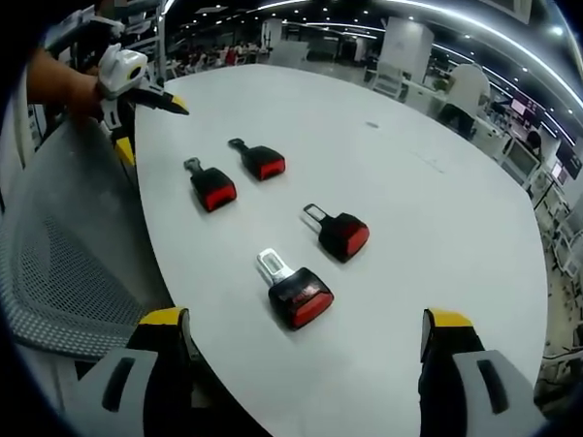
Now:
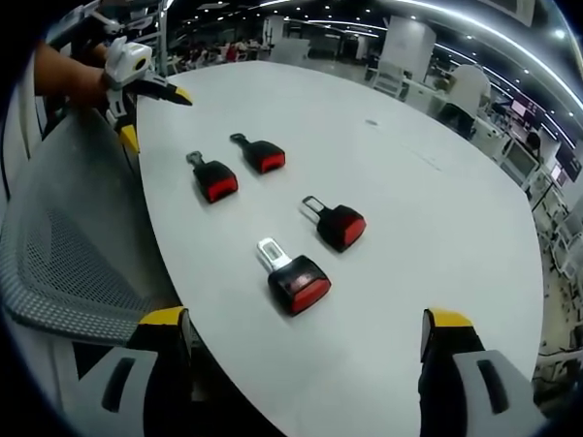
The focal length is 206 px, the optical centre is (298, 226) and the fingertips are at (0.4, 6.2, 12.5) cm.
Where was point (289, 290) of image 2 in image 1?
[290, 304]
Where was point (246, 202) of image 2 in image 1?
[246, 210]
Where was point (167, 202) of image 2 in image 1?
[165, 210]
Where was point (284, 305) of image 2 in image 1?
[286, 319]
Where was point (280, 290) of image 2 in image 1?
[282, 304]
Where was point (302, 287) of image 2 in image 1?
[304, 301]
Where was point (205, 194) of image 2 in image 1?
[203, 202]
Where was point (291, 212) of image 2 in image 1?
[292, 221]
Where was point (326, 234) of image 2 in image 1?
[328, 243]
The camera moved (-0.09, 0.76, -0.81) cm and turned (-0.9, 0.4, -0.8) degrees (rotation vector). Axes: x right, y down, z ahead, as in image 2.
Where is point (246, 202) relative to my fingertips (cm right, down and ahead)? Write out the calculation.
In image 1: (246, 210)
Lens distortion: small
With the camera's turn undone = (246, 210) rotated by (0.9, -0.4, 0.8) degrees = (245, 206)
Disparity in y = 206 - 202 = 4 px, too small to triangulate
Depth by eye ≈ 28.4 cm
Right of the camera = (x - centre x) × depth / focal length = (246 - 298) × 28.4 / 206 = -7.2 cm
Down from the camera = (y - centre y) × depth / focal length = (202 - 226) × 28.4 / 206 = -3.3 cm
From the fingertips = (right, down, depth) - fingertips = (-7.2, -3.3, 28.4) - (0.4, 6.2, 12.5) = (-7.6, -9.5, 15.9) cm
If I closed now, would that point be between the fingertips? no
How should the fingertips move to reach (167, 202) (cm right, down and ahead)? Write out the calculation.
In image 1: (165, 210)
Lens distortion: too large to triangulate
Depth by eye ≈ 26.6 cm
Right of the camera ≈ -19.9 cm
Down from the camera ≈ -3.7 cm
From the fingertips = (right, down, depth) - fingertips = (-19.9, -3.7, 26.6) - (0.4, 6.2, 12.5) = (-20.3, -9.9, 14.1) cm
If I closed now, would that point be between the fingertips? no
